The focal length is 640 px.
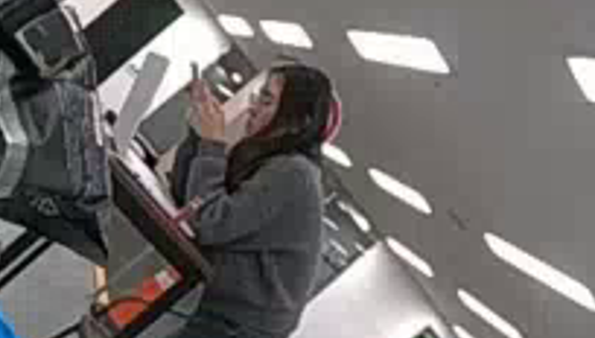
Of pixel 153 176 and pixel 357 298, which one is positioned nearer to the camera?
pixel 153 176

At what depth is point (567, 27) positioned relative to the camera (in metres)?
3.00

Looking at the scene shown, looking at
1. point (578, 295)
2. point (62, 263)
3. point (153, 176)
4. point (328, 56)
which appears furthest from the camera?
point (328, 56)

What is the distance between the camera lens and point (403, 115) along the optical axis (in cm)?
519.5

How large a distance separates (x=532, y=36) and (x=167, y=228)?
247.5 centimetres

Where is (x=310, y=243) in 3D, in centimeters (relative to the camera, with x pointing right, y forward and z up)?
(2.5, 151.1, -17.5)

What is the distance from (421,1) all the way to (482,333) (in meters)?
4.90

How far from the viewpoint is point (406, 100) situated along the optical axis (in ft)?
16.33

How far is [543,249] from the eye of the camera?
4960 mm

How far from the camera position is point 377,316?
25.702 feet

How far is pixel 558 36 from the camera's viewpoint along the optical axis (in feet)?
10.14

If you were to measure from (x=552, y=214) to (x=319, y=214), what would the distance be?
336.4 centimetres

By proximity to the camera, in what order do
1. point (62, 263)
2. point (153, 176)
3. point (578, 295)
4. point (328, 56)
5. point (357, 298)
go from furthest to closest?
point (357, 298) > point (328, 56) > point (578, 295) > point (62, 263) > point (153, 176)

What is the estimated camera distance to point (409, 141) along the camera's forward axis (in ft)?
18.01

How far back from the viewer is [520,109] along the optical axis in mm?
3813

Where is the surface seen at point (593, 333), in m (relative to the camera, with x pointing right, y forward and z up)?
(2.262, 5.308, -1.283)

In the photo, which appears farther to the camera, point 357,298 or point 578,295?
point 357,298

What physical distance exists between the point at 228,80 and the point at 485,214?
3449mm

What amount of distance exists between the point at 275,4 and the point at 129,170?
179.18 inches

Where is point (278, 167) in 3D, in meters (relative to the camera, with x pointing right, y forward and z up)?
(-0.049, 1.489, 0.003)

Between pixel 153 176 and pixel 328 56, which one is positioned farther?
pixel 328 56

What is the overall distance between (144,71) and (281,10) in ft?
14.16

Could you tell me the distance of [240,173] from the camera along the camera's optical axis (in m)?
1.55
